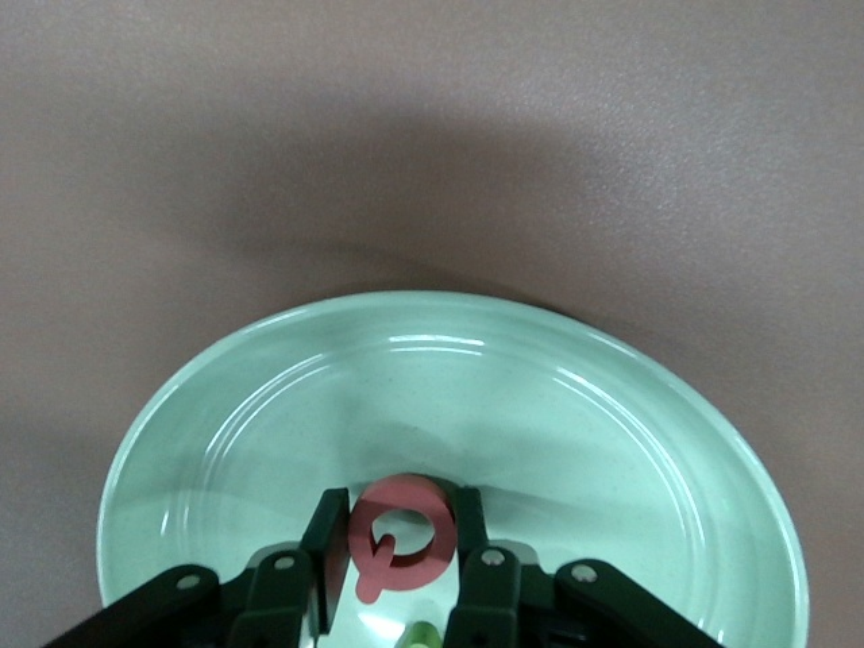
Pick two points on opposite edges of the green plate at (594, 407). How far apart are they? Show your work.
True span ≈ 16.4 cm
Edges: (127, 437), (773, 483)
Apparent span = √((773 − 127)² + (483 − 437)²) = 648 px
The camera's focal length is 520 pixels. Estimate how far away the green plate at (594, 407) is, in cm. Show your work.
Depth = focal length × true span ÷ apparent span = 520 × 16.4 ÷ 648 = 13.2 cm
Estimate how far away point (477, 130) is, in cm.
13.0
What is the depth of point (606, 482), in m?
0.151
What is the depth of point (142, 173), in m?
0.143
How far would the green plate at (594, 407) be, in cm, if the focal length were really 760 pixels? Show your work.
Depth = focal length × true span ÷ apparent span = 760 × 16.4 ÷ 648 = 19.2 cm
